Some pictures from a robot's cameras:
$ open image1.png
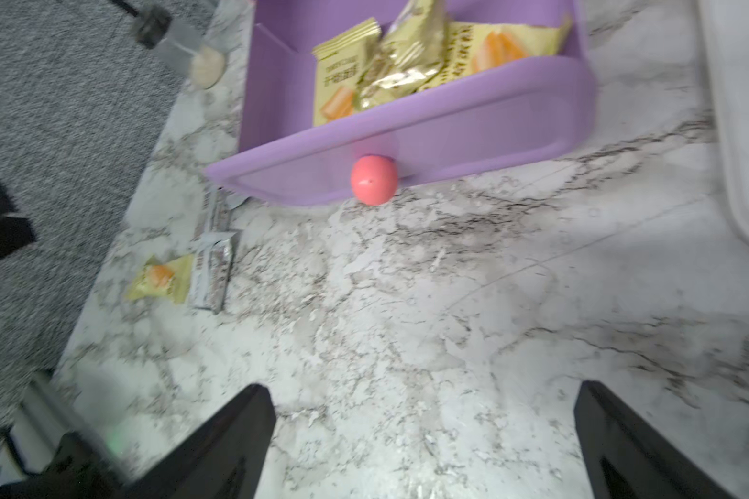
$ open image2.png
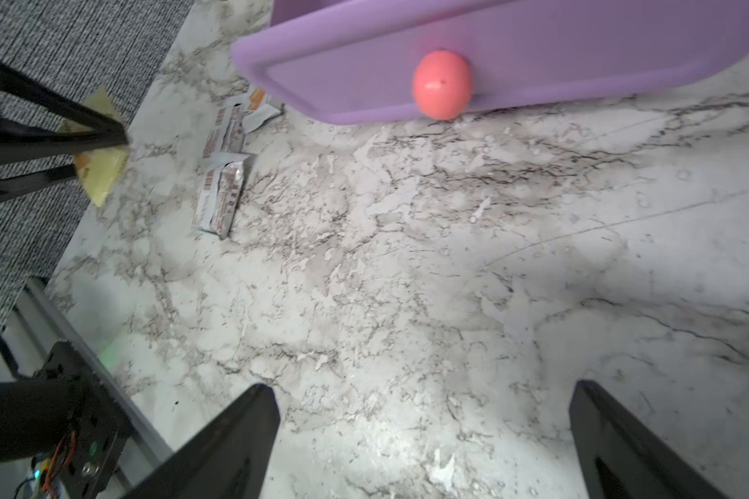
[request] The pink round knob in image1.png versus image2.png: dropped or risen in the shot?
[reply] dropped
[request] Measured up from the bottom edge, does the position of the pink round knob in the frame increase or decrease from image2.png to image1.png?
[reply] decrease
